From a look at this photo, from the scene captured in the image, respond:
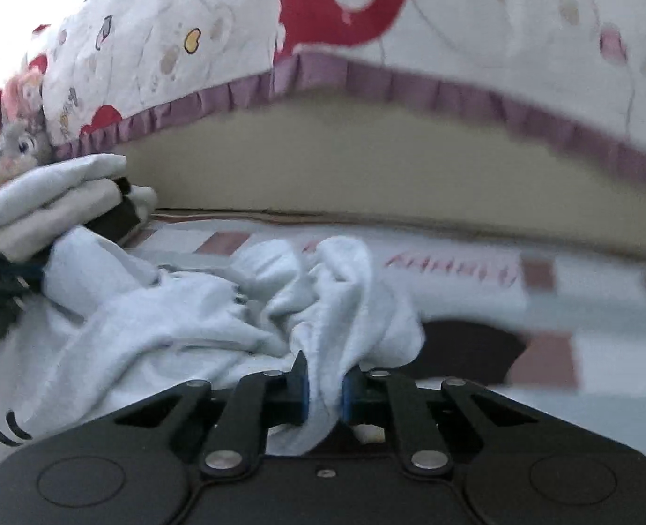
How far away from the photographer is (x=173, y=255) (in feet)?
1.589

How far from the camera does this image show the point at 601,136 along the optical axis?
0.299 metres

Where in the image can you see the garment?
[190,320]

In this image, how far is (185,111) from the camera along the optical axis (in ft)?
1.693

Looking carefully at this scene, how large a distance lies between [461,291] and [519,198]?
17.8 cm

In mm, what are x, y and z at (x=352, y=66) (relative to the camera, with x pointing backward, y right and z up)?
(-364, 34, 230)

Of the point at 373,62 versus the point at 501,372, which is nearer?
the point at 501,372

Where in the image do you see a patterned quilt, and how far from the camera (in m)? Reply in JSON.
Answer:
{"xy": [378, 25], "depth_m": 0.348}

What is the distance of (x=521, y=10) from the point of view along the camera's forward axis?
27.2 centimetres

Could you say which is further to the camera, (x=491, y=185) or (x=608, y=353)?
(x=491, y=185)

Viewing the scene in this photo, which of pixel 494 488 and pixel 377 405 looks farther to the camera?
pixel 377 405

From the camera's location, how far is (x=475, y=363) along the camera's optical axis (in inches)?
10.19

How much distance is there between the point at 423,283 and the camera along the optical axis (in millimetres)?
355

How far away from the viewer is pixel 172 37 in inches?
17.85

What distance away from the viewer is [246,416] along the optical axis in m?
0.071

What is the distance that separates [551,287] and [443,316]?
136 millimetres

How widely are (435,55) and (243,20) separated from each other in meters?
0.272

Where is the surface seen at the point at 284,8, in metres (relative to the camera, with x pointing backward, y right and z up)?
(-0.369, -0.051, 0.336)

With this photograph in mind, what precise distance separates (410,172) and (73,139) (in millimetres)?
785
